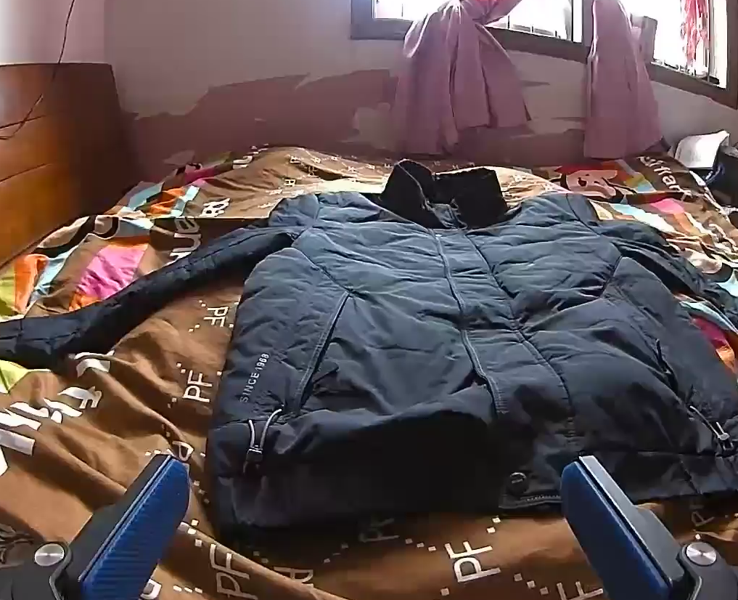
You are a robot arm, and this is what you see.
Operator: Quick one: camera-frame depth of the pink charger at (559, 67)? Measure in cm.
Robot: pink charger not found
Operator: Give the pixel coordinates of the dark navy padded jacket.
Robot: (454, 349)
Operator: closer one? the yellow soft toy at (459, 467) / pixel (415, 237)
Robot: can't see any yellow soft toy
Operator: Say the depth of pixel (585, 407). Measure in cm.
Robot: 29.8
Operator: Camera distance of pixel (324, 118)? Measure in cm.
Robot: 147.0
